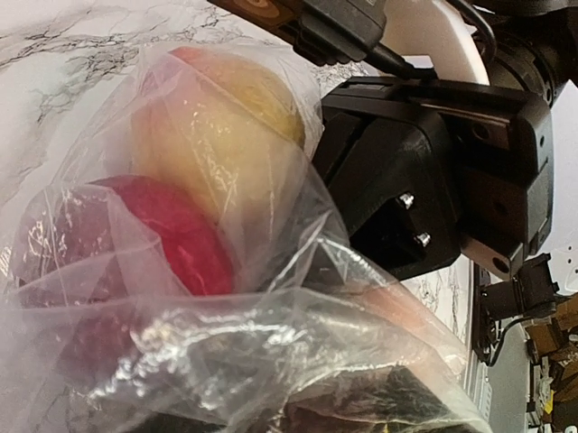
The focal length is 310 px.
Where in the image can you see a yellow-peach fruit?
(217, 135)

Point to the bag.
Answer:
(271, 361)

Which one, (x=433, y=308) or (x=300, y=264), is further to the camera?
(x=433, y=308)

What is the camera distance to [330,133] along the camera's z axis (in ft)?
0.369

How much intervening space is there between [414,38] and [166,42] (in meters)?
0.189

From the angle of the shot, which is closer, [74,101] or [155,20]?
[74,101]

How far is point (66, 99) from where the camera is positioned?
5.01 inches

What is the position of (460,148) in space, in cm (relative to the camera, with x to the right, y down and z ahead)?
(5.4, -2.4, 8.7)

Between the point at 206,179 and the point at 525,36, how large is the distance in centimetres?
14.9

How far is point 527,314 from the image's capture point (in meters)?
0.337

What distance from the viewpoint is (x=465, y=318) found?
37.1 cm

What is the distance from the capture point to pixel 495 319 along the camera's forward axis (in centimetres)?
38.6

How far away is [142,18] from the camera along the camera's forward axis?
18.1 centimetres

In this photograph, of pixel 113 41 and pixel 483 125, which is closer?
pixel 483 125

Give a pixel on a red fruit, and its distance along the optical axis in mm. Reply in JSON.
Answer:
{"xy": [163, 243], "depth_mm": 83}

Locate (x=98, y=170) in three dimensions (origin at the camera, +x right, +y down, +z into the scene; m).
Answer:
(-0.097, -0.026, 0.128)

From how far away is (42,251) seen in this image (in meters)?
0.097

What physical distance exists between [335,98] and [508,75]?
0.252 feet

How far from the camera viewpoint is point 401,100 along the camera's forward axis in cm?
10.1

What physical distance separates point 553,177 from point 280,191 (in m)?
0.089
